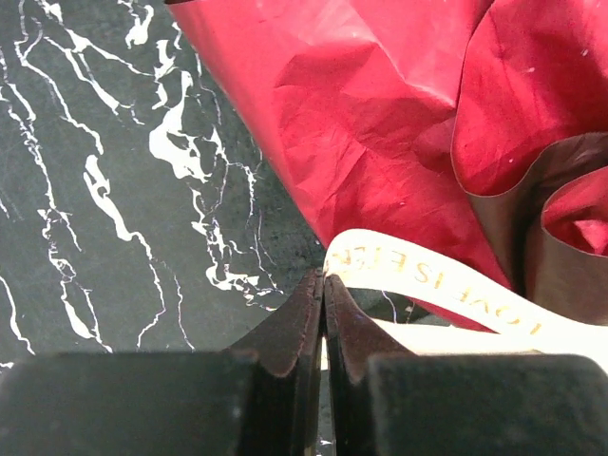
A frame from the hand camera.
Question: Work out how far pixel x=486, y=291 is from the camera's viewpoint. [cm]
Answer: approx. 16.0 centimeters

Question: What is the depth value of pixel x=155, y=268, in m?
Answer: approx. 0.248 meters

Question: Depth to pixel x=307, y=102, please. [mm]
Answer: approx. 148 millimeters

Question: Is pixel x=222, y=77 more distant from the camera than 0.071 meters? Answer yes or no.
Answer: yes

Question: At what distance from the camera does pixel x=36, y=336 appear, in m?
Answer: approx. 0.272 meters

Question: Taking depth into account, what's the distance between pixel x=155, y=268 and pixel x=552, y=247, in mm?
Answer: approx. 207 millimeters

